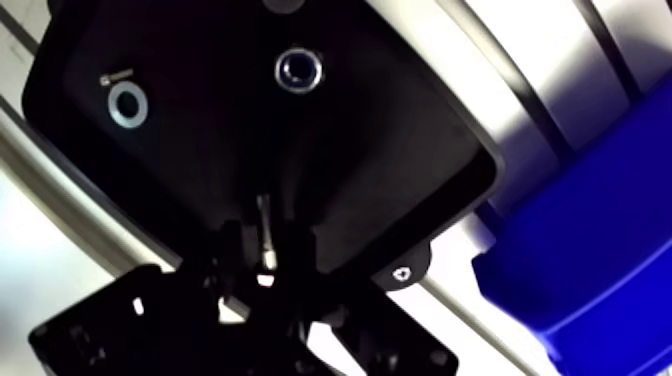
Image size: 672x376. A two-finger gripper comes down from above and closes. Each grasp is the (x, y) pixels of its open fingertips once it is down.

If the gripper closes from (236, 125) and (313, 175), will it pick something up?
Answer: No

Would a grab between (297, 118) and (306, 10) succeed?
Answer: Yes

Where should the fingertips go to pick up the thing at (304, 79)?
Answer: [[260, 38], [343, 93]]

